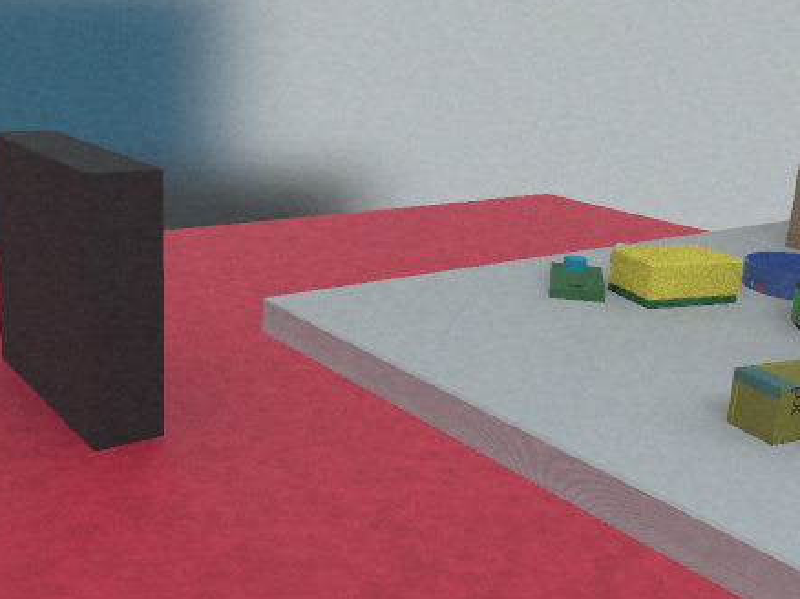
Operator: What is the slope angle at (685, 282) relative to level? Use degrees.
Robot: 90 deg.
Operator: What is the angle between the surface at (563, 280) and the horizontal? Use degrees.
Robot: 1 deg.
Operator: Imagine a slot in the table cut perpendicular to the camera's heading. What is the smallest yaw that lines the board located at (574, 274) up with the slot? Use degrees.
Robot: 81 deg.
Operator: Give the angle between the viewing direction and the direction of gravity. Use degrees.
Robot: 74 deg.
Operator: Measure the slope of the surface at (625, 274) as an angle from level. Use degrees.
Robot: 90 deg.
